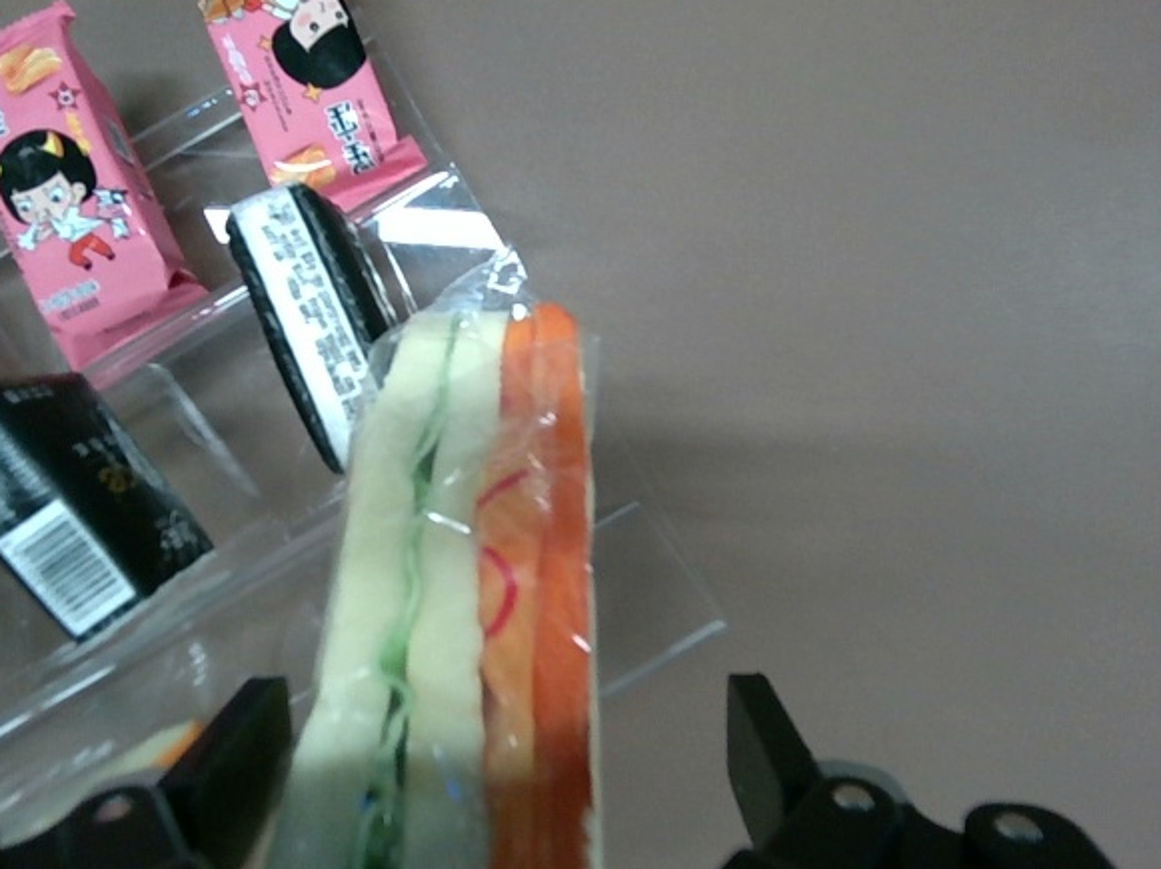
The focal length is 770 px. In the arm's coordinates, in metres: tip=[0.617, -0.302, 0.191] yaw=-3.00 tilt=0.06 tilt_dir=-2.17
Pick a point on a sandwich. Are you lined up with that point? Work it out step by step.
Sandwich: at (478, 640)
Spot straight below the gripper: (515, 684)
Gap right in the image: about -0.006 m
Gap up in the image: about 0.017 m
Image right, in the arm's axes = (cos(yaw), sin(yaw)) = (cos(-3.00), sin(-3.00)) = (-0.990, -0.141)
Image up, in the arm's axes = (-sin(yaw), cos(yaw)) = (0.141, -0.990)
Move = gap right * image right + gap up * image up = -0.006 * (-0.990, -0.141) + 0.017 * (0.141, -0.990) = (0.008, -0.016) m
Target = tip + move = (0.617, -0.302) + (0.008, -0.016) = (0.625, -0.318) m
Length of the move = sqrt(0.008^2 + (-0.016)^2) = 0.018 m
Lined up (within 0.02 m)? 0.018 < 0.02, so yes
